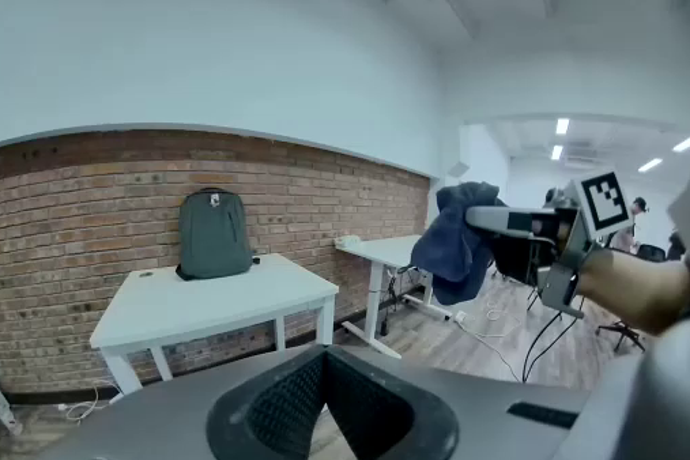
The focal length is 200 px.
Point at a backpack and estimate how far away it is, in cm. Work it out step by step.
Pixel: (214, 234)
Endpoints: (178, 234), (247, 234)
Size in pixels = 247 - 178 = 69 px
True size: about 29.2 cm
Distance = focal length * true size / size in pixels = 200 * 29.2 / 69 = 84.6 cm
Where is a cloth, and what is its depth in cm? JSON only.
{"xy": [457, 241], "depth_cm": 23.2}
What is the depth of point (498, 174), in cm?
364.0
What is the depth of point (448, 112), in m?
1.884
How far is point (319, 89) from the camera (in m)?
1.043
